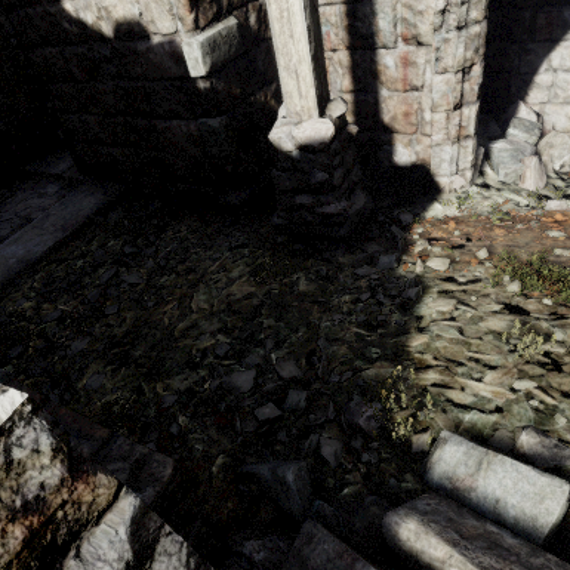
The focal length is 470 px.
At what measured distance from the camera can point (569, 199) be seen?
5.33 m

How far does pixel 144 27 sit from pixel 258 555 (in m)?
4.65

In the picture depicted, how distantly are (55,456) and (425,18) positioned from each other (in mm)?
4654

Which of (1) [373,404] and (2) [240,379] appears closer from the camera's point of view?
(1) [373,404]

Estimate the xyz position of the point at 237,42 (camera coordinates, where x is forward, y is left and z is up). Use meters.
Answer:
(4.73, 0.49, 2.36)

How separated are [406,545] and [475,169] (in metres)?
4.36

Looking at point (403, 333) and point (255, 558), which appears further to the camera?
point (403, 333)

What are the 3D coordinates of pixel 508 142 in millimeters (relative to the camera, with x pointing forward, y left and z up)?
(5778, -2484, 1587)

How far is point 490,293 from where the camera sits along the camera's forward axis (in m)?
3.72

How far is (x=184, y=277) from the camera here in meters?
4.64

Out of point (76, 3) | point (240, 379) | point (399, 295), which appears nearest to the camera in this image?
point (240, 379)

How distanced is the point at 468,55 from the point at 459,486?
372cm

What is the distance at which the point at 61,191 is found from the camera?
6.99 metres

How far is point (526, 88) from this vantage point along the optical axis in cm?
738

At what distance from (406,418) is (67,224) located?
5070mm

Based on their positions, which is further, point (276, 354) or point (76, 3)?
point (76, 3)

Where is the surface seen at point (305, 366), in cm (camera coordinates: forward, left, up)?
(335, -13, -58)

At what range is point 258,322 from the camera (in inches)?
151

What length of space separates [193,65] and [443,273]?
2.94 metres

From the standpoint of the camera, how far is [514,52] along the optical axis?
23.5 ft

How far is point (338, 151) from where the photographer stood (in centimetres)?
420

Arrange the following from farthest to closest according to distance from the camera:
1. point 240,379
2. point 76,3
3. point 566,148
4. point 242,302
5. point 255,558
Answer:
point 566,148 > point 76,3 > point 242,302 > point 240,379 > point 255,558

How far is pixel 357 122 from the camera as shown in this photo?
5.37 m
